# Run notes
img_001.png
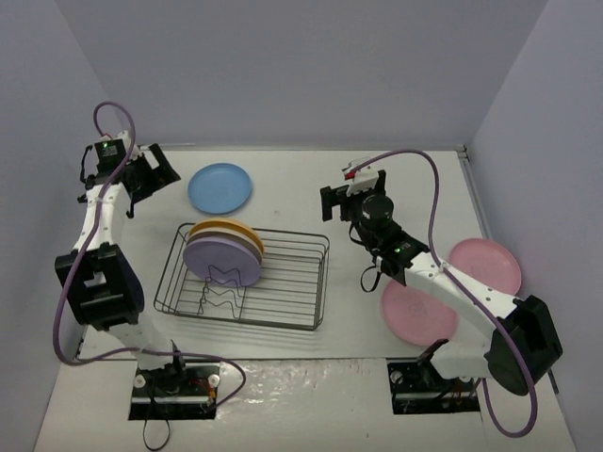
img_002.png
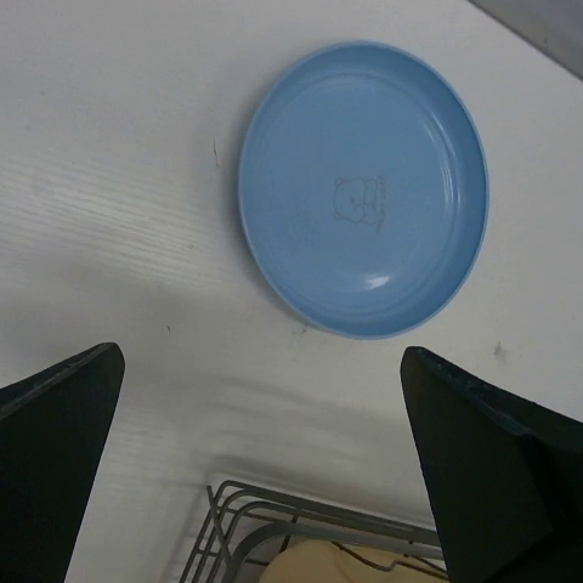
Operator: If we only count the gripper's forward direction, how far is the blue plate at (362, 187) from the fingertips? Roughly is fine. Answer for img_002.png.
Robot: It's 20 centimeters.
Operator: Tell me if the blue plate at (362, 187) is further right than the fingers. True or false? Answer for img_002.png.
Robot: True
